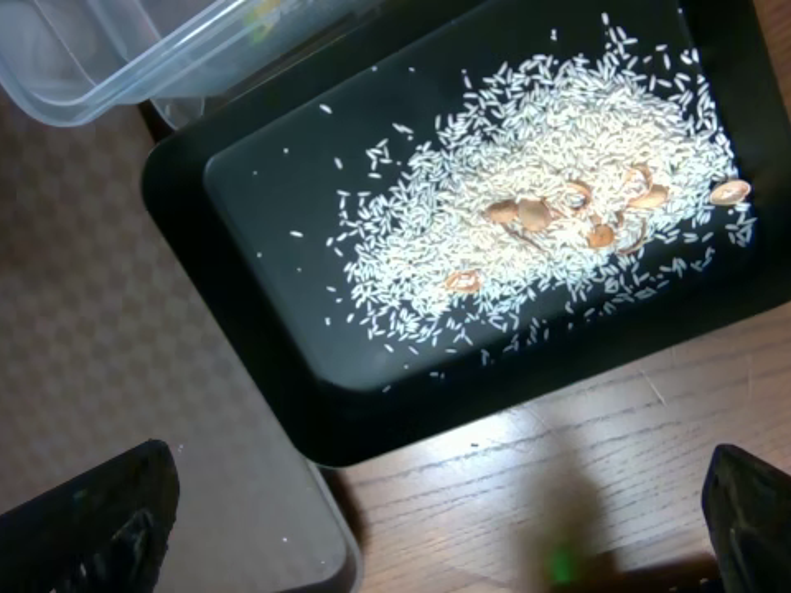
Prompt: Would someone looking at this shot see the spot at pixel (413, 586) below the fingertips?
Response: Yes.

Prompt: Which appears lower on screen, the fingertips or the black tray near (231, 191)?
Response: The fingertips.

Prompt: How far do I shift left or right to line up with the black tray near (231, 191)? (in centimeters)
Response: Left: 10.9 centimeters.

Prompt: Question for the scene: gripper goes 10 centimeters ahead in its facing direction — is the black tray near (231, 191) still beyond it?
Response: Yes.

